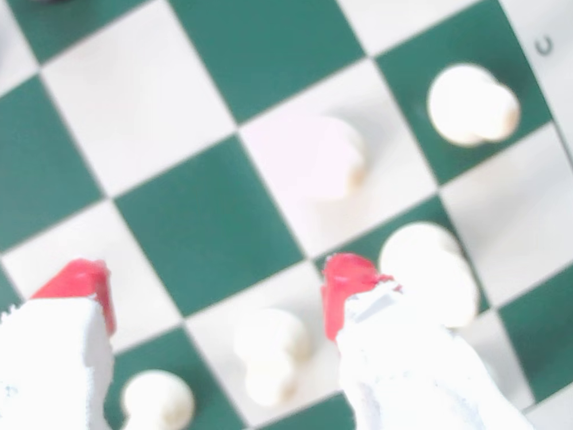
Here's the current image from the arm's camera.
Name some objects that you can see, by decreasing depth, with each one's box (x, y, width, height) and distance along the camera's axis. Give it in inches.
1. white chess piece: [233, 309, 79, 98], 6.5 in
2. white chess piece: [427, 64, 94, 83], 6.0 in
3. white chess piece: [379, 222, 100, 106], 5.9 in
4. white chess piece: [268, 116, 99, 85], 5.8 in

